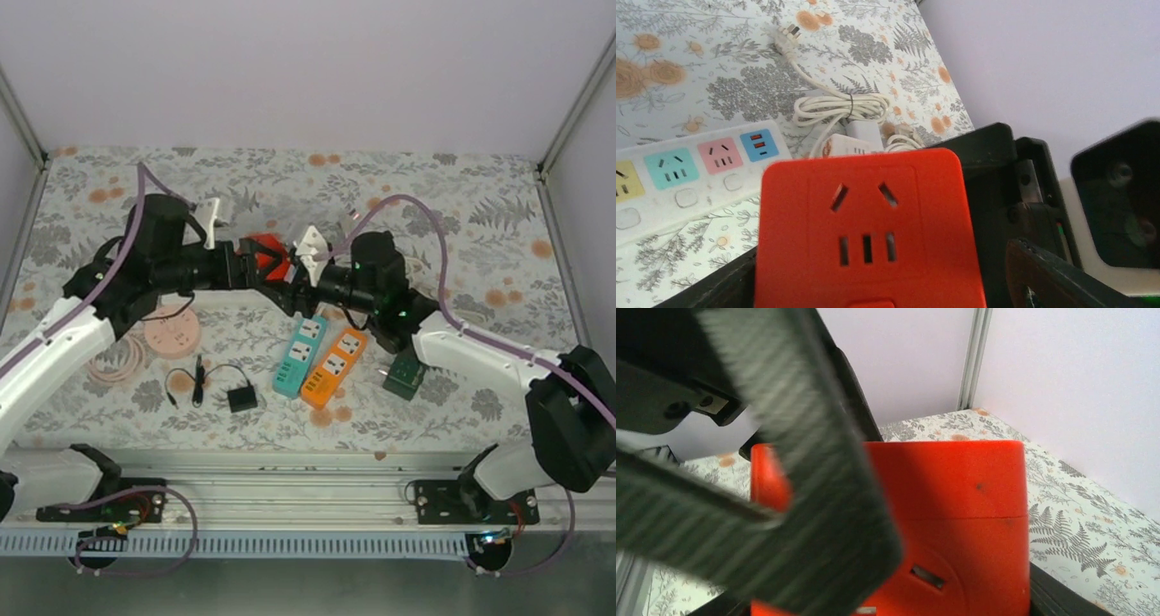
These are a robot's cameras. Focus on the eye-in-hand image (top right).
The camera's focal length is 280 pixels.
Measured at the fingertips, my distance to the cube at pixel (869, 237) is 0.9 in.
